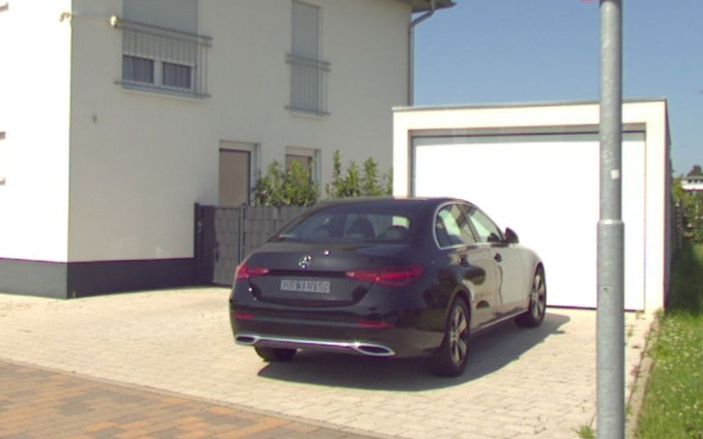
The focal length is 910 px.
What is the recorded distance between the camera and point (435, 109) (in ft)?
39.3

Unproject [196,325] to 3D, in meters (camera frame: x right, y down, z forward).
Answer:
(-1.74, 1.16, 10.13)

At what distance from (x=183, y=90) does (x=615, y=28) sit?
34.7 feet

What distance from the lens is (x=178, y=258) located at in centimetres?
1432

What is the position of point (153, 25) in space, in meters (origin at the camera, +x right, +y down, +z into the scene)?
(-3.08, -2.95, 13.86)

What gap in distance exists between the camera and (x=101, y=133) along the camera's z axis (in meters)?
13.0

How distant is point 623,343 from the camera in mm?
8896

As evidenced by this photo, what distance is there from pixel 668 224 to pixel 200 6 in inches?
310

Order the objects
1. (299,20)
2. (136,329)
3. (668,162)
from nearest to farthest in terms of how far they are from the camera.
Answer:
(136,329), (668,162), (299,20)

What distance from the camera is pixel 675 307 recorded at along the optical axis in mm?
11223

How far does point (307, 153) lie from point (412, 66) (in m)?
3.71

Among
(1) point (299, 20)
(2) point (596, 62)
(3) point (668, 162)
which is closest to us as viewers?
(2) point (596, 62)

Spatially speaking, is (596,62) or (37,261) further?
(37,261)

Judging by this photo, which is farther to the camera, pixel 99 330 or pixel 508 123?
pixel 508 123

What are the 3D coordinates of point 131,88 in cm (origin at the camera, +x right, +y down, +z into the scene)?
(-337, -196, 1359)

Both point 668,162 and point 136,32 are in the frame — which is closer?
point 668,162

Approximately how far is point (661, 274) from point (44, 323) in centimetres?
722

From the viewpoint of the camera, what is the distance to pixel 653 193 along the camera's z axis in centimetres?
1115

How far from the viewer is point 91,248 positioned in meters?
12.8

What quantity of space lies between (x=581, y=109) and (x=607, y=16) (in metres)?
6.97

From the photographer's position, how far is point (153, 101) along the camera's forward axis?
13.8 meters

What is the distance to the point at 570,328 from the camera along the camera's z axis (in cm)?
1002

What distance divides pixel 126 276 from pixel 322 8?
263 inches
